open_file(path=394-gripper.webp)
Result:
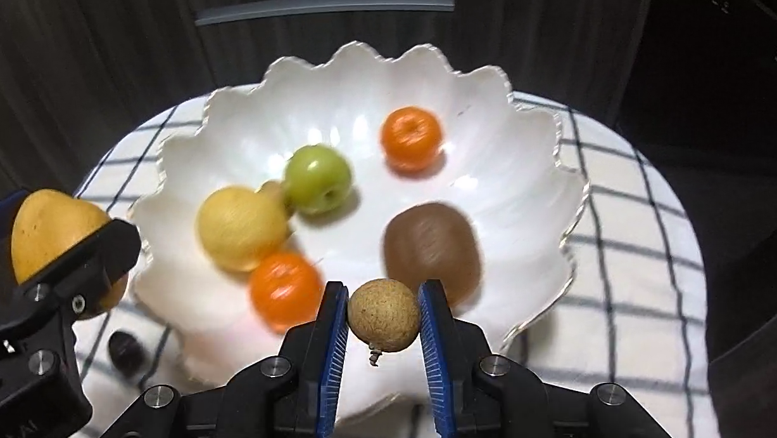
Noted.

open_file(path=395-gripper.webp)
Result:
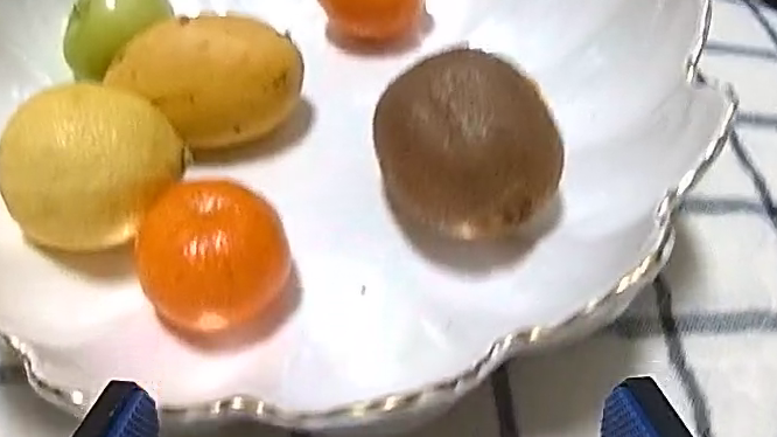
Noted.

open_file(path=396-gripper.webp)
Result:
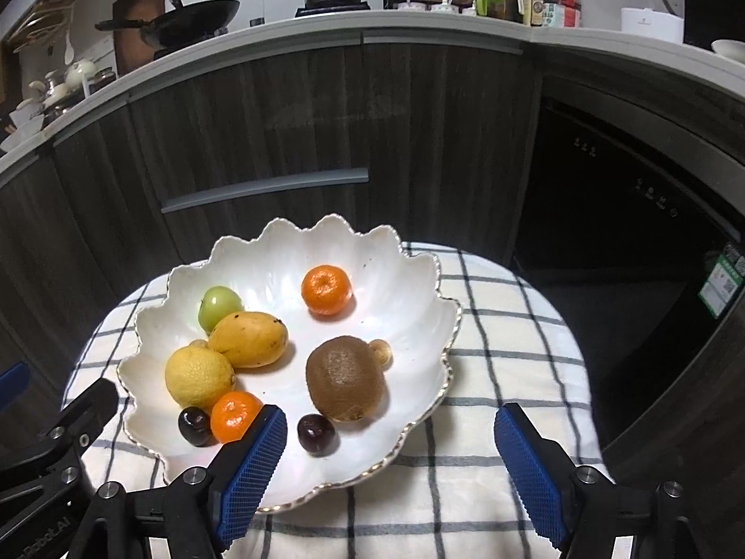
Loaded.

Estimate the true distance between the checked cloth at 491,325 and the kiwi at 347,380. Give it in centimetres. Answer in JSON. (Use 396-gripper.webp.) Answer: {"estimate_cm": 16.8}
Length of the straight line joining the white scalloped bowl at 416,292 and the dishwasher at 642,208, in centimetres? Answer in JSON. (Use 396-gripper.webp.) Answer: {"estimate_cm": 39.0}
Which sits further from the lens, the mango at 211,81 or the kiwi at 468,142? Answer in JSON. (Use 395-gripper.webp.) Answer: {"estimate": "mango"}
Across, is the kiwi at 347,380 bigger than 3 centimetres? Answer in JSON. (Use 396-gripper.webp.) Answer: {"estimate": true}
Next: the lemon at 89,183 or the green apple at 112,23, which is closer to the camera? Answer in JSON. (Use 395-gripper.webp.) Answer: {"estimate": "lemon"}
